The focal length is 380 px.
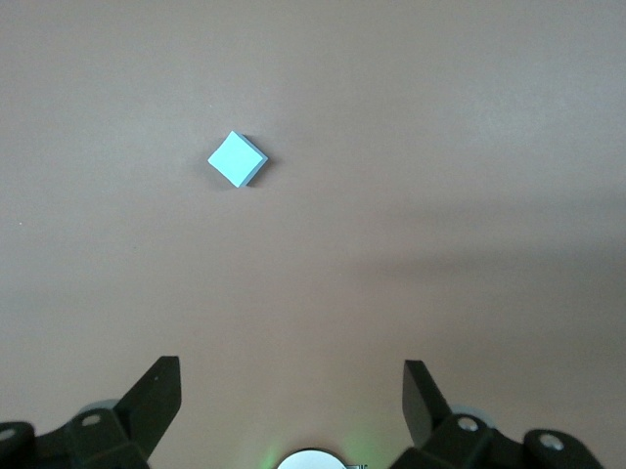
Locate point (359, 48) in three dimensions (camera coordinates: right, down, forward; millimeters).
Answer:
(68, -299, 592)

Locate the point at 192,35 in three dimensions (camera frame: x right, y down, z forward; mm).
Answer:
(-195, -320, 592)

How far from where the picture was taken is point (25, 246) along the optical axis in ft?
2.151

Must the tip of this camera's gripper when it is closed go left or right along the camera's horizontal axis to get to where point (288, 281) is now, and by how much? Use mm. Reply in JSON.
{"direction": "left", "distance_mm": 38}

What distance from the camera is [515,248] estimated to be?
644mm

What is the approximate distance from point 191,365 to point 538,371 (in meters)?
0.632

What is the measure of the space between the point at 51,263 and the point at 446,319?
2.306 feet

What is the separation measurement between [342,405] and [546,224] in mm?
481

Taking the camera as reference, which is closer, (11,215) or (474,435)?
(474,435)

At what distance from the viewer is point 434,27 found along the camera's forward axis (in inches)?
23.04

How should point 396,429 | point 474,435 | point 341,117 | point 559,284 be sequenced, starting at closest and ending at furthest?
point 474,435
point 341,117
point 559,284
point 396,429

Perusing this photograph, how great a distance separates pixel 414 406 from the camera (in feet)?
0.443

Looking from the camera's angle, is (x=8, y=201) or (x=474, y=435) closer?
(x=474, y=435)

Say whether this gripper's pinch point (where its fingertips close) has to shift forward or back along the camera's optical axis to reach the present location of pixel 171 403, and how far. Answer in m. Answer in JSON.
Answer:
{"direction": "back", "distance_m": 0.021}

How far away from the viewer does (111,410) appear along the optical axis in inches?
4.23

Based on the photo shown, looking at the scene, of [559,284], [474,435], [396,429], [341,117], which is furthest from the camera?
[396,429]

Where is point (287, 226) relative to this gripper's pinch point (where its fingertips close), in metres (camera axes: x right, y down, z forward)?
(-0.039, -0.083, 0.479)

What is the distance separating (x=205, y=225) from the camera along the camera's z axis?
2.117 ft

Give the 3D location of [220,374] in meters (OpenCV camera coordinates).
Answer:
(-0.175, 0.250, 0.693)

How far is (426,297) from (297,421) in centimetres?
33.4

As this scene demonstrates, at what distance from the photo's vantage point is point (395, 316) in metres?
0.668

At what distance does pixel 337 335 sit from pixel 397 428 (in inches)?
8.59

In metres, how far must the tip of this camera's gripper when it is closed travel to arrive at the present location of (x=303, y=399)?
0.584

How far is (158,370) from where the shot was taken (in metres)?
0.134

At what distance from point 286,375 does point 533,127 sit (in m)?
0.598

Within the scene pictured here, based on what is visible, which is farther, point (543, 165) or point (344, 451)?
point (344, 451)

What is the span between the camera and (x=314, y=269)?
655mm
